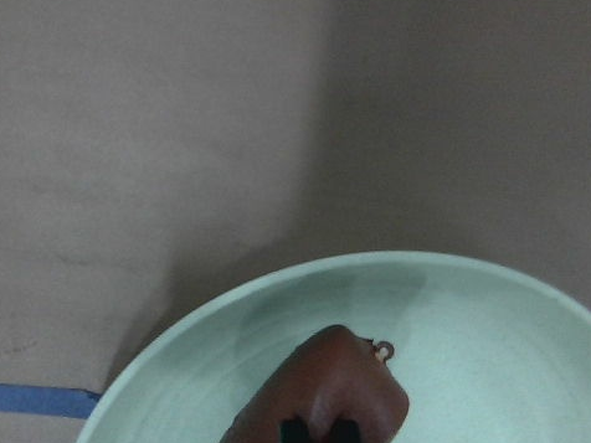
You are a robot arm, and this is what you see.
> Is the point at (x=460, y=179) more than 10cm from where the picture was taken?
yes
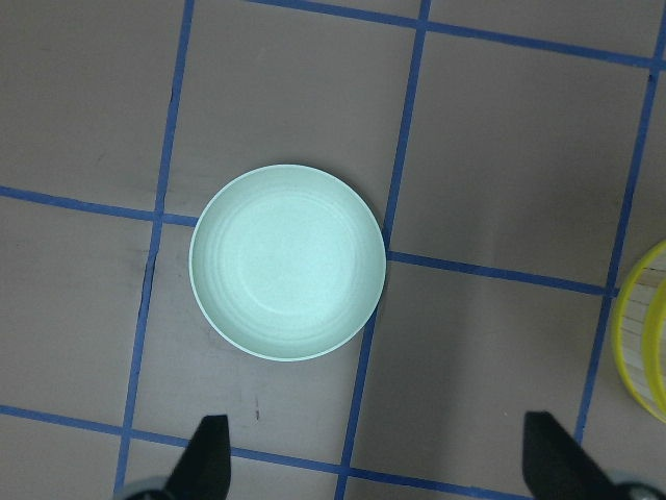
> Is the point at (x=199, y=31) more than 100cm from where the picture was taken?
no
